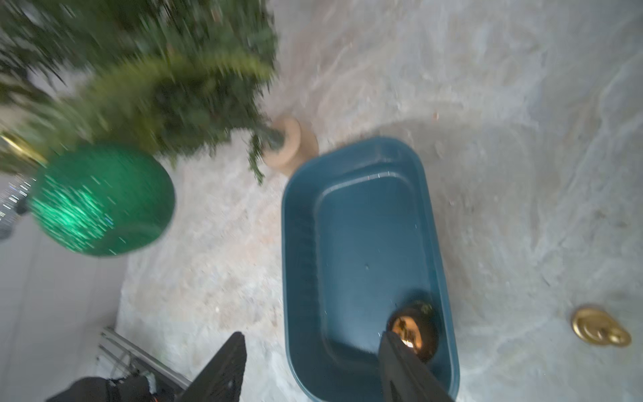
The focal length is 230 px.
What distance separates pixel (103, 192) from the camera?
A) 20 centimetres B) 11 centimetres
B) 11 centimetres

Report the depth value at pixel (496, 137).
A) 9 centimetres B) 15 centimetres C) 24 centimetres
C) 24 centimetres

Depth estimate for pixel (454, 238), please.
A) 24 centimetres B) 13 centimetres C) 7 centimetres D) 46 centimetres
A) 24 centimetres

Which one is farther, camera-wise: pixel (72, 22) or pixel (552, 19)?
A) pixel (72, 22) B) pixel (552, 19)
B) pixel (552, 19)

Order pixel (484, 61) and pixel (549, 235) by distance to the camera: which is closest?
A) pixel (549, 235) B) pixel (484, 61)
A) pixel (549, 235)

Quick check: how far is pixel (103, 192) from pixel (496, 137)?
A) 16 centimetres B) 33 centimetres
B) 33 centimetres

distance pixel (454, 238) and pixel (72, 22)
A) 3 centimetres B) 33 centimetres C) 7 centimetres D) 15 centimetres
B) 33 centimetres

